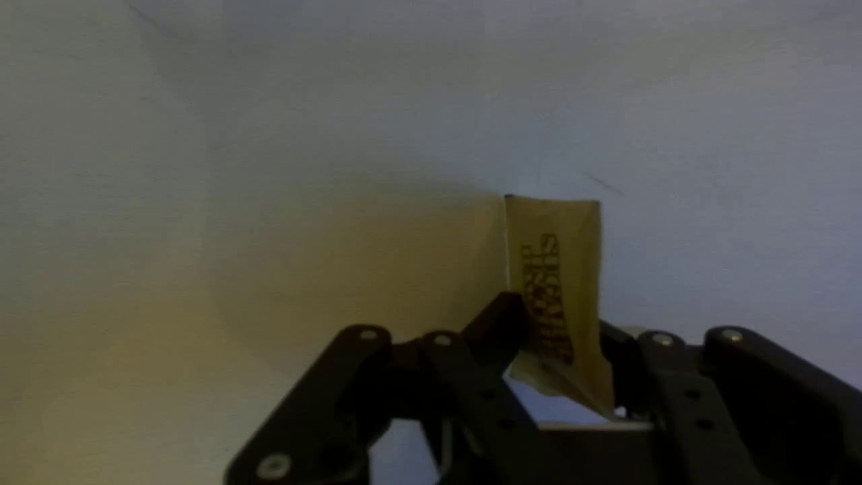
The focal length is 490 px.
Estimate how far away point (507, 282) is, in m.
0.164
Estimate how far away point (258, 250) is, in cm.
16.3
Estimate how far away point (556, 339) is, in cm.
13.8
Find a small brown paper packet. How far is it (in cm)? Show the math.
Pixel: (555, 269)
Opposite edges: (551, 200), (565, 396)
Apparent size = √((565 − 551)² + (396 − 200)²) = 196 px
Real size ≈ 5.6 cm
Distance from the camera = focal length × real size / apparent size = 490 × 5.6 / 196 = 14.0 cm
